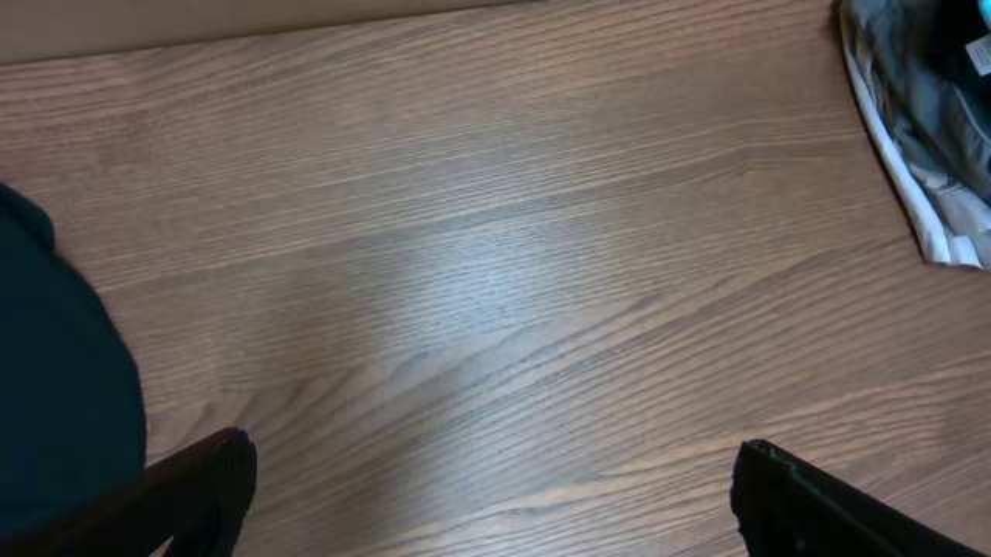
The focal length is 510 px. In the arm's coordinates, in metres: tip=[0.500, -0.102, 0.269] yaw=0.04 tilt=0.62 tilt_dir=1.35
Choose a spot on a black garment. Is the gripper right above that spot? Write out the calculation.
Black garment: pixel (70, 389)
Going straight down, the gripper lands at: (427, 377)
Gap right in the image: about -0.225 m
Gap up in the image: about -0.008 m
Image right, in the arm's axes = (cos(yaw), sin(yaw)) = (cos(0.04), sin(0.04)) = (0.999, 0.040)
Image up, in the arm's axes = (-sin(yaw), cos(yaw)) = (-0.040, 0.999)
Move = gap right * image right + gap up * image up = -0.225 * (0.999, 0.040) + (-0.008) * (-0.040, 0.999) = (-0.224, -0.017) m
Target = tip + move = (0.500, -0.102) + (-0.224, -0.017) = (0.276, -0.119) m
Distance to move = sqrt((-0.224)^2 + (-0.017)^2) = 0.225 m
Lined up (within 0.02 m)? 0.225 >= 0.02, so no
